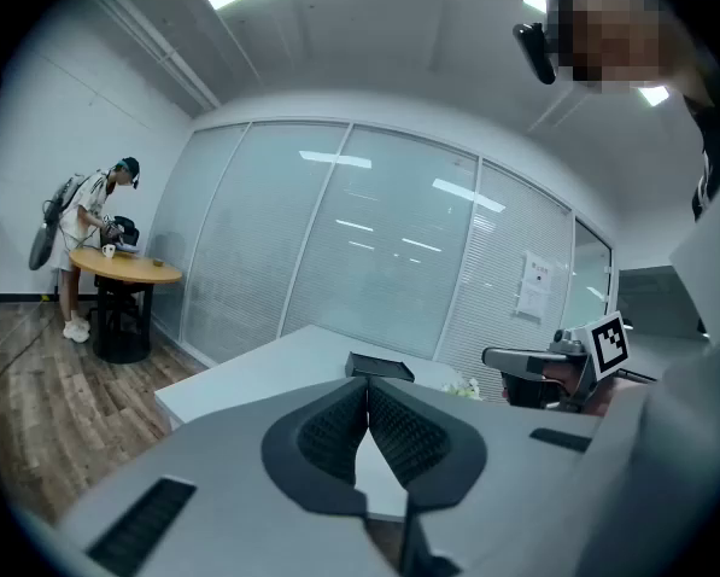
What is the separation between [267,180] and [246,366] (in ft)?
5.118

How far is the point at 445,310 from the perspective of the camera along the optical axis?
1.203 metres

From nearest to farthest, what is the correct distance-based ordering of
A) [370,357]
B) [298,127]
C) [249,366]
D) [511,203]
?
[249,366] < [370,357] < [511,203] < [298,127]

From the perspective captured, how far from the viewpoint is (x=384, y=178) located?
4.209 feet

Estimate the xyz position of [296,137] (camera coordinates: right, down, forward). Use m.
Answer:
(-0.614, -1.426, 1.393)

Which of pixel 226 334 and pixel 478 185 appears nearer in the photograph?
pixel 478 185

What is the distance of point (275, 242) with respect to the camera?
1359 millimetres

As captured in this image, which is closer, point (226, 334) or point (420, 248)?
point (420, 248)

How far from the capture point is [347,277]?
1278 mm

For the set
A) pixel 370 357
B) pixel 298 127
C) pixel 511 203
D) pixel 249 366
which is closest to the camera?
pixel 249 366

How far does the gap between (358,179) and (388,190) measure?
0.254 m

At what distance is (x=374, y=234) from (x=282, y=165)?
1067 millimetres

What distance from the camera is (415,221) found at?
1.246 m

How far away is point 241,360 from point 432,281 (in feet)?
3.842

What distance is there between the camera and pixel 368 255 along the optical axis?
1.270 metres

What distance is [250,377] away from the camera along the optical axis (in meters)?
0.488

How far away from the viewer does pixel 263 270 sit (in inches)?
53.64

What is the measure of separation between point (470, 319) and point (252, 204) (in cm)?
200.5

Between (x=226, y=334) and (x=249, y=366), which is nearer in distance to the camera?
(x=249, y=366)

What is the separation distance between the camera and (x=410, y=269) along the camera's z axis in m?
1.236

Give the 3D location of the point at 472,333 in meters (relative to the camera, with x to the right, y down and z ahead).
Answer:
(0.816, 0.331, 1.180)

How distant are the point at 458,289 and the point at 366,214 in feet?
2.835

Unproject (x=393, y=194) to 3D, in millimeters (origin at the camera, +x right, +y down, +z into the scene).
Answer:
(249, -703, 1270)
